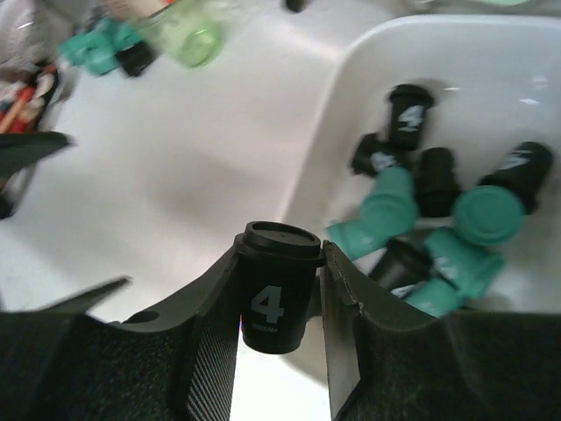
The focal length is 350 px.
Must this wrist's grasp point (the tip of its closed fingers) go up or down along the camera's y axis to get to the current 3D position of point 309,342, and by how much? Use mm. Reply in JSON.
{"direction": "down", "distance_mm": 74}

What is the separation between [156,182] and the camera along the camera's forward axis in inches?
14.69

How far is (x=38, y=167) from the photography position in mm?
475

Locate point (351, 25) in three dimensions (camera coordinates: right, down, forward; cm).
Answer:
(6.4, -17.4, 31.9)

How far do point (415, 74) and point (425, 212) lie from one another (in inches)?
4.18

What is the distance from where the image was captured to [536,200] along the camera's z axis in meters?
0.20

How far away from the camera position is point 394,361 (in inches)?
1.93

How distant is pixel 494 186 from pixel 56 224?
468 mm

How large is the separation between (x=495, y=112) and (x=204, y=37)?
28.7 centimetres

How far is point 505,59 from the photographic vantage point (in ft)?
0.72

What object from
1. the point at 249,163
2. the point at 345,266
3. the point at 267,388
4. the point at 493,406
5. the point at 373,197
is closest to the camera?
the point at 493,406

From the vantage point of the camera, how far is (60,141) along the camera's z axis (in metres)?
0.19

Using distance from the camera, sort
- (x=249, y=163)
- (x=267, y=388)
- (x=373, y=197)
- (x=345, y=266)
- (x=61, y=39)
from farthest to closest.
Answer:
(x=61, y=39) > (x=249, y=163) > (x=267, y=388) > (x=373, y=197) > (x=345, y=266)

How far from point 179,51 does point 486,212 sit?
1.083ft

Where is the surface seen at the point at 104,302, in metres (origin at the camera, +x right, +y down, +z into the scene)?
(-0.189, 0.095, 0.362)

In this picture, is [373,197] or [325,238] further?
[325,238]

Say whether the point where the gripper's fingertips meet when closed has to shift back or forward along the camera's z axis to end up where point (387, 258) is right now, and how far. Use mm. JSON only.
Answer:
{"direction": "forward", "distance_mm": 76}

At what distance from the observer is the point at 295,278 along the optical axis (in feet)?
0.40

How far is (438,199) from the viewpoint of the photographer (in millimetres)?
223

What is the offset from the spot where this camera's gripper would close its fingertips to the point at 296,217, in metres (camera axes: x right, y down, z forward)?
(0.015, -0.014, 0.093)

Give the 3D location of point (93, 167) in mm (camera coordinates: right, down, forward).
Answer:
(-235, -56, 424)

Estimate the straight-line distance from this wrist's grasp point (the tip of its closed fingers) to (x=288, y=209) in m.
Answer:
0.09

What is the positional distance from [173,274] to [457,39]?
302mm

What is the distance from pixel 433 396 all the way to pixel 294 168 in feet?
0.90

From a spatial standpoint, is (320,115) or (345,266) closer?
(345,266)

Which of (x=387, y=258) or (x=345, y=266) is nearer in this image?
(x=345, y=266)

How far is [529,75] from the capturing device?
0.719 ft
